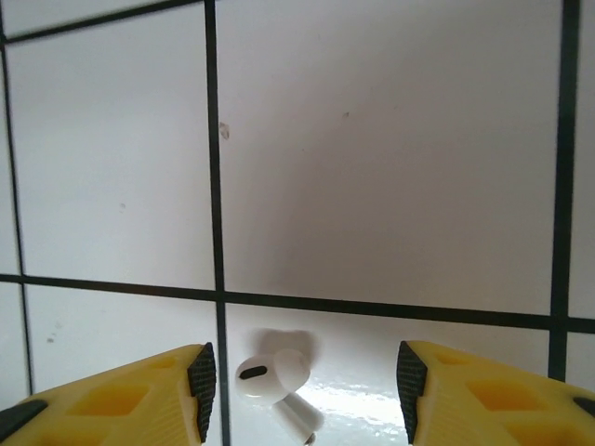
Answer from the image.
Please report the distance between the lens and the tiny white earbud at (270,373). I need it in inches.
about 4.6 in
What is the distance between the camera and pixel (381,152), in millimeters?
about 105 mm
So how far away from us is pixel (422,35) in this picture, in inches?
about 3.9 in
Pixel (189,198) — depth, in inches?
about 5.0 in
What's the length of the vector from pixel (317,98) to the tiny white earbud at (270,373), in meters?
about 0.087 m
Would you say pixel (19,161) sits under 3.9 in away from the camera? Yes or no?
no
